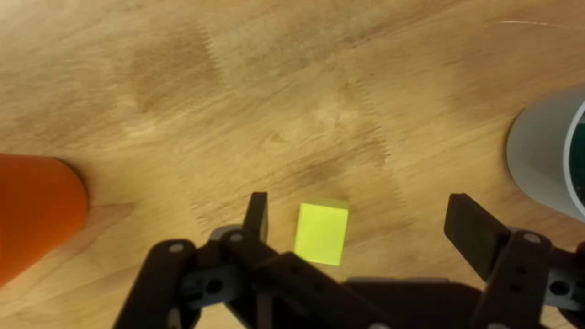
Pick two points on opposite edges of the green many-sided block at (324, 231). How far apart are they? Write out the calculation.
Real size ≈ 2.7 cm
Opposite edges: (297, 227), (344, 234)
Size in the image = √((344 − 297)² + (234 − 227)²) = 48 px
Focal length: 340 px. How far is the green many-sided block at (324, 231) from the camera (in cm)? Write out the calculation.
Depth = focal length × real size ÷ size in the image = 340 × 2.7 ÷ 48 = 19.1 cm
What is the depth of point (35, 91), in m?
0.21
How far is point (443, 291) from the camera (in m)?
0.09
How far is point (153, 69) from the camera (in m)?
0.21
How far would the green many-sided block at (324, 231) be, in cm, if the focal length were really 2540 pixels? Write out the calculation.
Depth = focal length × real size ÷ size in the image = 2540 × 2.7 ÷ 48 = 142.9 cm
